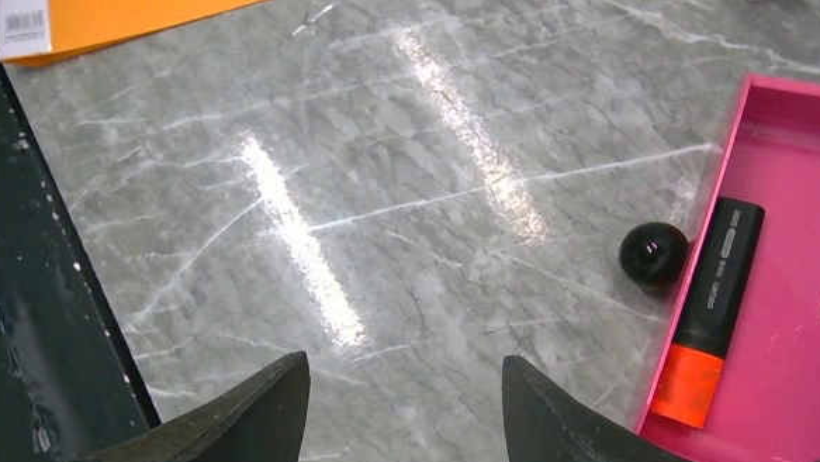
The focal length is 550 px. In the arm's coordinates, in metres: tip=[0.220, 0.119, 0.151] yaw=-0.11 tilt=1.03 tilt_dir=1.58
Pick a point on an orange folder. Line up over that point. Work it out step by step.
Orange folder: at (59, 10)
Where the gripper would land: (467, 375)
Offset right in the picture ≈ -0.266 m
Offset up in the picture ≈ 0.238 m
Picture right, in the arm's axes = (cos(yaw), sin(yaw)) = (cos(-0.11), sin(-0.11)) = (0.994, -0.110)
Picture up, in the arm's axes = (-sin(yaw), cos(yaw)) = (0.110, 0.994)
Move = offset right * picture right + offset up * picture up = -0.266 * (0.994, -0.110) + 0.238 * (0.110, 0.994) = (-0.238, 0.266) m
Target = tip + move = (0.220, 0.119) + (-0.238, 0.266) = (-0.018, 0.385) m
Length of the move = sqrt((-0.238)^2 + 0.266^2) = 0.357 m
Lined up already (within 0.02 m)? 0.357 >= 0.02, so no
